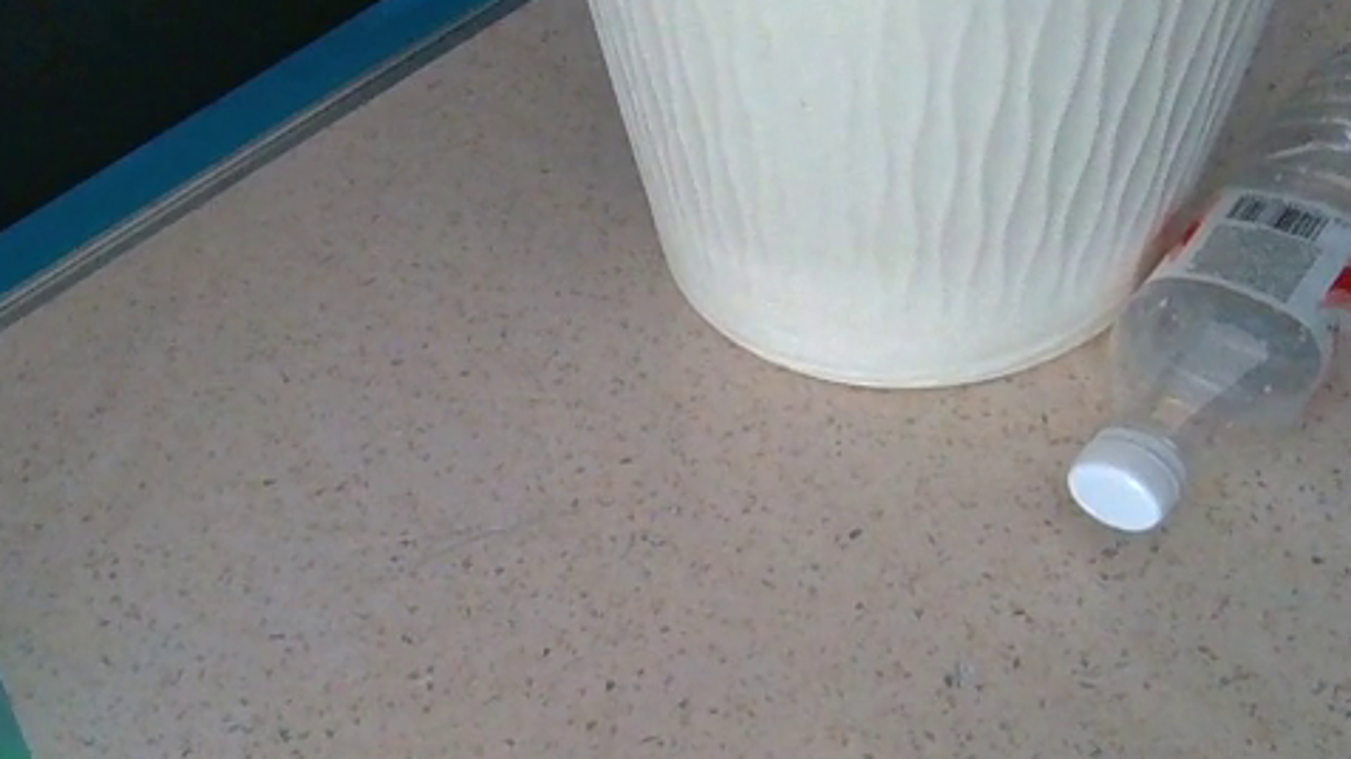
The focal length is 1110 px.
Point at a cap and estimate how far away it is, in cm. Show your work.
Pixel: (1128, 477)
Opposite edges: (1104, 523), (1149, 434)
Size in pixels = √((1149 − 1104)² + (523 − 434)²) = 100 px
Actual size ≈ 3.2 cm
Distance from the camera = focal length × actual size ÷ size in pixels = 1110 × 3.2 ÷ 100 = 35.5 cm
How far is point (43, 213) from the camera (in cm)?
66.3
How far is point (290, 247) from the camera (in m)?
0.57
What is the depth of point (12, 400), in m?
0.55
